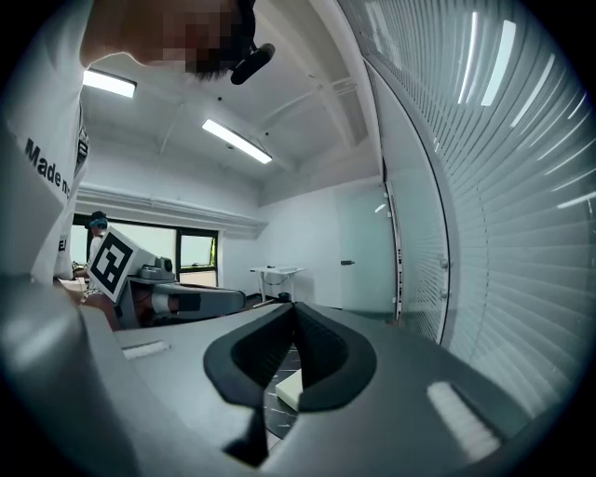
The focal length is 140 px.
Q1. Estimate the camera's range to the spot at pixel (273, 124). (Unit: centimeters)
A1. Close to 186.8 cm.

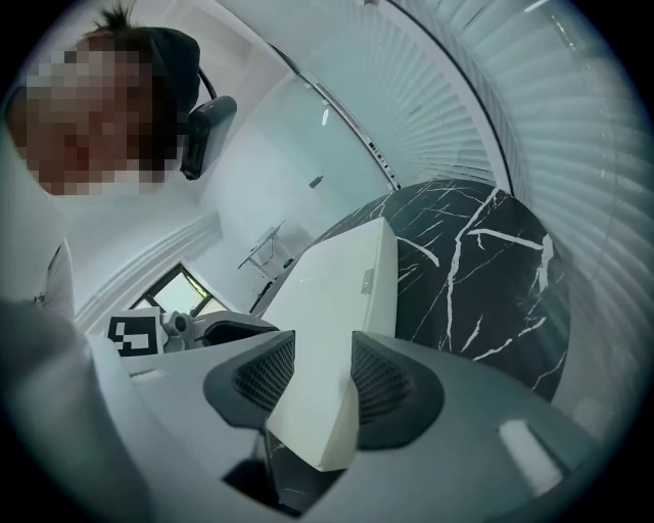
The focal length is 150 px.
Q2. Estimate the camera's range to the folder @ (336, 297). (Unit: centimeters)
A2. Close to 17.2 cm.

